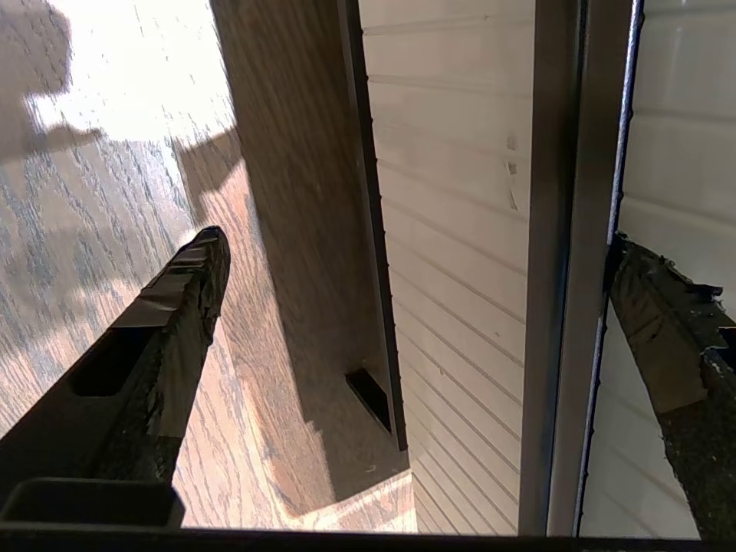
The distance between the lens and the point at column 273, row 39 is 13 inches.
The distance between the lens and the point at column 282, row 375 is 17 inches.
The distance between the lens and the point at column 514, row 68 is 6 inches.
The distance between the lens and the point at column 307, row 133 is 14 inches.
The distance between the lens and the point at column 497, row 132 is 6 inches.
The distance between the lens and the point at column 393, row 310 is 12 inches.
